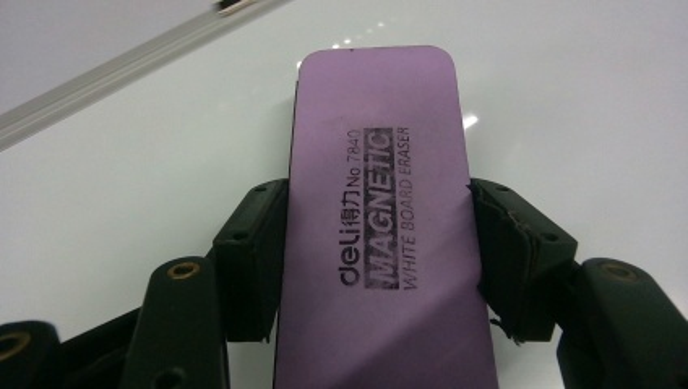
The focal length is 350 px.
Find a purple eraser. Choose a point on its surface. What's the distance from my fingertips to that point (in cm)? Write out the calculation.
Where the fingertips would meet: at (374, 218), depth ≈ 11.4 cm
Purple eraser: at (385, 326), depth ≈ 7.7 cm
Ahead = object depth − fingertip depth = 7.7 − 11.4 = -3.7 cm
Right of the fingertips ≈ -0.1 cm
Down from the fingertips ≈ 2.2 cm
Straight-line distance = √(ahead² + right² + down²) = √((-3.7)² + (-0.1)² + 2.2²) = 4.3 cm
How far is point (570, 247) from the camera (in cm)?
6.5
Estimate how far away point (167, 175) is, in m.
0.135
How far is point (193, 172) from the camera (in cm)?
13.5
